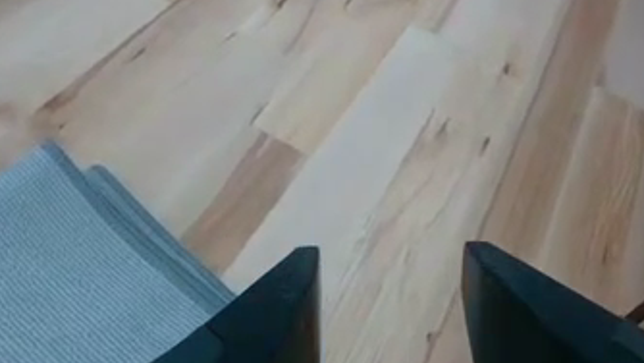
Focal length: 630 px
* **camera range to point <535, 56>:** 43.8 cm
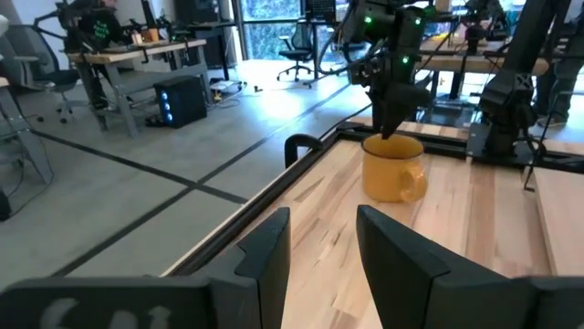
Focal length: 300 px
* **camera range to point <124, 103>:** 297.1 cm
